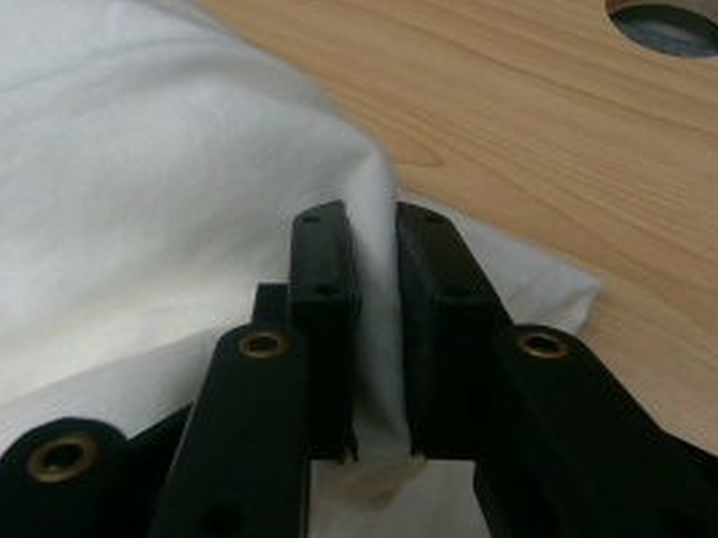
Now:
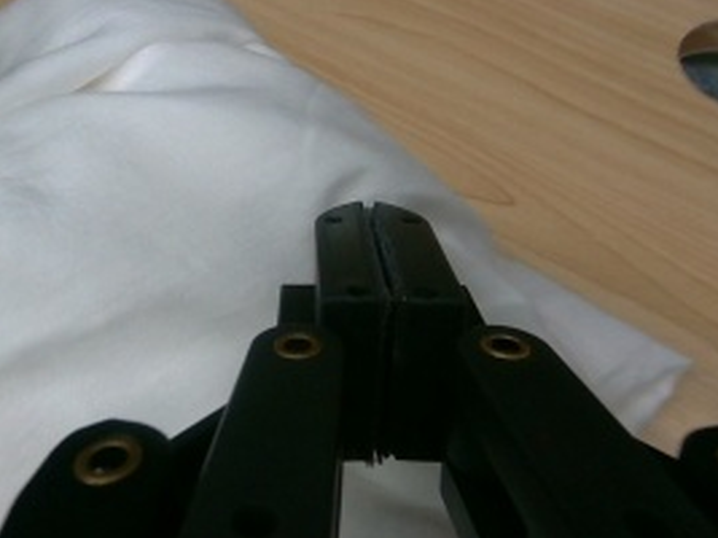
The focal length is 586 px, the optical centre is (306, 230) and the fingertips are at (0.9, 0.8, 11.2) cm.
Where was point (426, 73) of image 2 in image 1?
[349, 42]
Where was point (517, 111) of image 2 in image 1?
[444, 72]
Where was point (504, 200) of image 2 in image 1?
[433, 161]
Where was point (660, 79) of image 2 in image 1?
[589, 30]
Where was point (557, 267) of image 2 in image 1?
[490, 225]
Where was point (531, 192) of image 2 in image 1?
[460, 151]
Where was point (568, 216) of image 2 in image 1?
[500, 173]
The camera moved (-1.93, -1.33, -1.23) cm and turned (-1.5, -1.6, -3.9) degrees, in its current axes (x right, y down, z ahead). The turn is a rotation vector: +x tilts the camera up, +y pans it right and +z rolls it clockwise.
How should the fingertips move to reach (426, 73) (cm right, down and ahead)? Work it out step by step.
In image 1: (349, 42)
Lens distortion: small
Corrected for the turn = (349, 42) rotated by (1.5, 1.6, 3.9) degrees = (379, 28)
Disparity in x = 379 − 426 = -47 px
Pixels from centre = 379 − 306 = 73 px
Depth = (focal length × move right − pixels from centre × move ahead) / disparity = (586 × (-1.93) − 73 × (-1.23)) / (-47) = (-1130.98 − (-89.79)) / (-47) = -1041.19 / (-47) = 22.2 cm
Right of the camera = (x − centre x) × depth / focal length = (426 − 306) × 22.2 / 586 = 4.5 cm
Down from the camera = (y − centre y) × depth / focal length = (73 − 230) × 22.2 / 586 = -5.9 cm
From the fingertips = (right, down, depth) − fingertips = (4.5, -5.9, 22.2) − (0.9, 0.8, 11.2) = (3.6, -6.7, 11.0) cm
Would closing now pinch that exact spot? no
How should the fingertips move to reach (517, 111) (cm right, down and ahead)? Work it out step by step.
In image 1: (444, 72)
Lens distortion: small
Corrected for the turn = (444, 72) rotated by (1.5, 1.6, 3.9) degrees = (474, 65)
Disparity in y = 65 − 111 = -46 px
Pixels from centre = 65 − 230 = -165 px
Depth = (focal length × move down − pixels from centre × move ahead) / disparity = (586 × (-1.33) − (-165) × (-1.23)) / (-46) = (-779.38 − 202.95) / (-46) = -982.33 / (-46) = 21.4 cm
Right of the camera = (x − centre x) × depth / focal length = (517 − 306) × 21.4 / 586 = 7.7 cm
Down from the camera = (y − centre y) × depth / focal length = (111 − 230) × 21.4 / 586 = -4.3 cm
From the fingertips = (right, down, depth) − fingertips = (7.7, -4.3, 21.4) − (0.9, 0.8, 11.2) = (6.8, -5.1, 10.2) cm
Would closing now pinch that exact spot? no
